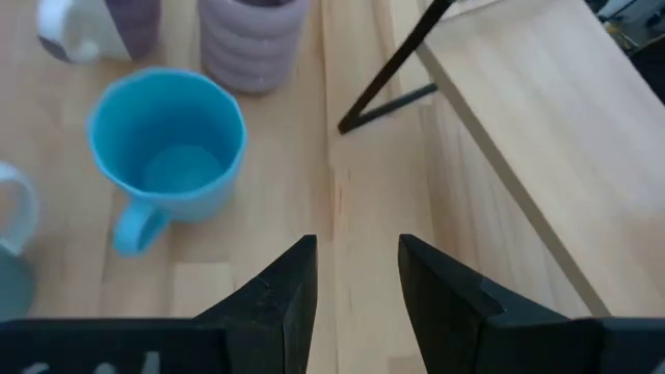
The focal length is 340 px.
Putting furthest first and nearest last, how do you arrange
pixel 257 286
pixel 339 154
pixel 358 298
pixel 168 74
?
pixel 339 154 > pixel 358 298 > pixel 168 74 > pixel 257 286

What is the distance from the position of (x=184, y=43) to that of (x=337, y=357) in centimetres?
32.7

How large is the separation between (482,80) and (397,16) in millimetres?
254

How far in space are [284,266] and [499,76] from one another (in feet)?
0.73

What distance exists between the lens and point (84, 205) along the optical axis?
0.26 meters

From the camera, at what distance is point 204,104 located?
240 mm

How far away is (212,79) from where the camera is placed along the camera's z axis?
0.33m

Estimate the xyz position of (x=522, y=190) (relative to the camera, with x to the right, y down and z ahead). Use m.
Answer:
(0.123, 0.001, 0.213)

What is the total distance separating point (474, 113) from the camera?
21.6 cm

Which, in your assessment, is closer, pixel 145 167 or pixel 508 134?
pixel 508 134

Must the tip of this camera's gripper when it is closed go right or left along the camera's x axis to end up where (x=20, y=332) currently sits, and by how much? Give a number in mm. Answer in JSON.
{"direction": "left", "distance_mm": 42}

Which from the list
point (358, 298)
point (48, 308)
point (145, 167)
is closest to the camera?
point (48, 308)

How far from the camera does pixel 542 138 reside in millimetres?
229

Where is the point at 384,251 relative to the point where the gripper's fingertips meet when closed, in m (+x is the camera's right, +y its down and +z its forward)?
(0.043, 0.042, 0.219)

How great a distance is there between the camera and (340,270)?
0.31 meters

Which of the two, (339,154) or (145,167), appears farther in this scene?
(339,154)

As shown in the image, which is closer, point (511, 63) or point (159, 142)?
point (511, 63)

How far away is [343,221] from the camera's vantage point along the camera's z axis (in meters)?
0.32

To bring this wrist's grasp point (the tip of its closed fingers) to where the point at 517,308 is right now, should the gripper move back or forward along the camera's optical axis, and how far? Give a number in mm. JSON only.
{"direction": "back", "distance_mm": 48}

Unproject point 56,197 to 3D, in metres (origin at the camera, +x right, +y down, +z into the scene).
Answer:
(-0.210, 0.007, 0.257)

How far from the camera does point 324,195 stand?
0.33 m

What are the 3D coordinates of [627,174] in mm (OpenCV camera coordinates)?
(220, -11, 247)

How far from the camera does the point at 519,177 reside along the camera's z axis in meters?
0.21

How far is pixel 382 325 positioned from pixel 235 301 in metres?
0.27

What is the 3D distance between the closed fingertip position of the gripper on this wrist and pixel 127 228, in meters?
0.15

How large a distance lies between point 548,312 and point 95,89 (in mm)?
352

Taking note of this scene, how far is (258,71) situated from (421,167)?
197 mm
